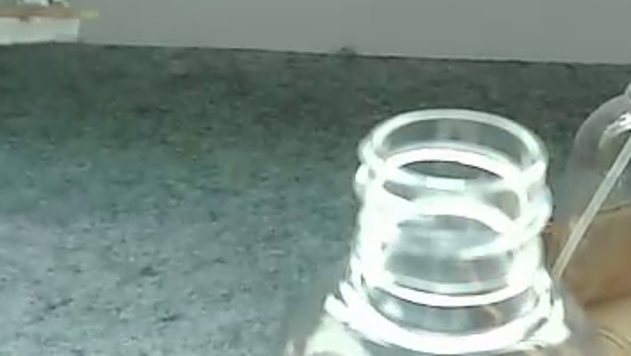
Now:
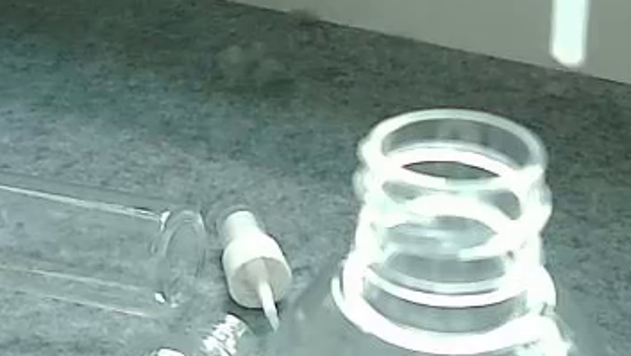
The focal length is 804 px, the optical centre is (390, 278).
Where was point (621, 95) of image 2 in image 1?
[246, 62]
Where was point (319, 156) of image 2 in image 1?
out of view
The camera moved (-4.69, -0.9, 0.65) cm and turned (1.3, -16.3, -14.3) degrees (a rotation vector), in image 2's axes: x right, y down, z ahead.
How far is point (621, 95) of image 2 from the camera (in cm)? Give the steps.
In image 1: (246, 62)
Lens distortion: small
With the camera's turn undone = (246, 62) rotated by (-1.3, 16.3, 14.3) degrees = (530, 81)
Parallax in x = 530 - 621 = -91 px
Pixels from centre = 530 - 390 = 140 px
Depth = (focal length · move right - pixels from centre · move ahead) / parallax = (804 · (-4.69) - 140 · 0.65) / (-91) = (-3770.76 - 91) / (-91) = -3861.76 / (-91) = 42.4 cm
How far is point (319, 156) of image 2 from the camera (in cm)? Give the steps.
In image 1: out of view, so can't triangulate
Estimated depth ≈ 37.8 cm
